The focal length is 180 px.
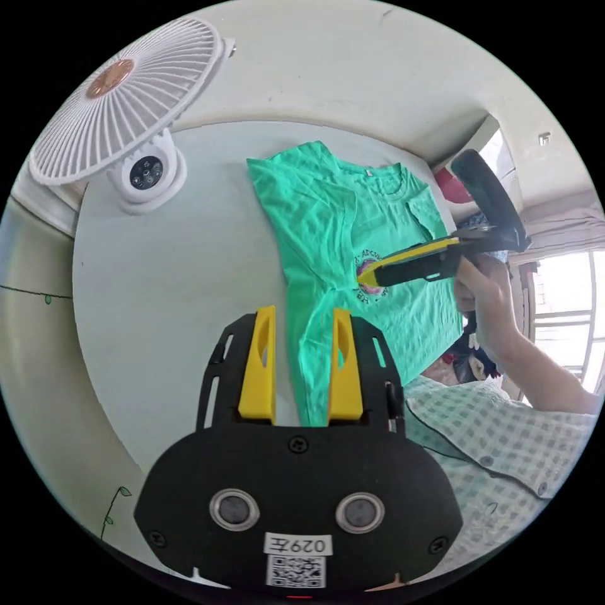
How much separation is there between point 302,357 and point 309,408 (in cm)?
8.1

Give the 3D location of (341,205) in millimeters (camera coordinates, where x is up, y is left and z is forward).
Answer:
(174, -62, 266)

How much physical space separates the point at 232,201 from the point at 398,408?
0.929 feet

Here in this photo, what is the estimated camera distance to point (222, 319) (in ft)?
0.683

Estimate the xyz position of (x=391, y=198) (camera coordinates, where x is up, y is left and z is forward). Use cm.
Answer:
(23.6, -18.6, 31.2)

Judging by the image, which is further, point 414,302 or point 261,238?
point 414,302

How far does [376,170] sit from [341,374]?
1.404 ft

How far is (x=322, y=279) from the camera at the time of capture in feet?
0.805

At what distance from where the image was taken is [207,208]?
0.660 feet

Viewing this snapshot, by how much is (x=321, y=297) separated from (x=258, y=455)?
21.4 cm

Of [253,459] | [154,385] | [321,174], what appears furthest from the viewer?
[321,174]

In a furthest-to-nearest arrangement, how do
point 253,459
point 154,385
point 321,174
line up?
1. point 321,174
2. point 154,385
3. point 253,459

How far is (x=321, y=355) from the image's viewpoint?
247mm

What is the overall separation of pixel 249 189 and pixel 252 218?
0.051 metres

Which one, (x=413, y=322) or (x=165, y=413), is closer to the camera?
(x=165, y=413)

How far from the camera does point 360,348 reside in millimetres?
88

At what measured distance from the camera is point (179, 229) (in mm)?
189

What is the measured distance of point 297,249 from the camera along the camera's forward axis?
234 mm

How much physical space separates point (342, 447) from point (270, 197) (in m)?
0.275

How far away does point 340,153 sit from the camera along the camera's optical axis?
277mm

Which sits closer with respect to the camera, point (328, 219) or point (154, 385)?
point (154, 385)

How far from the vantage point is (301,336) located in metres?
0.231

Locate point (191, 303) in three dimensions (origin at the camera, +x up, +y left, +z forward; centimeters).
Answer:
(0.7, 14.0, 19.6)
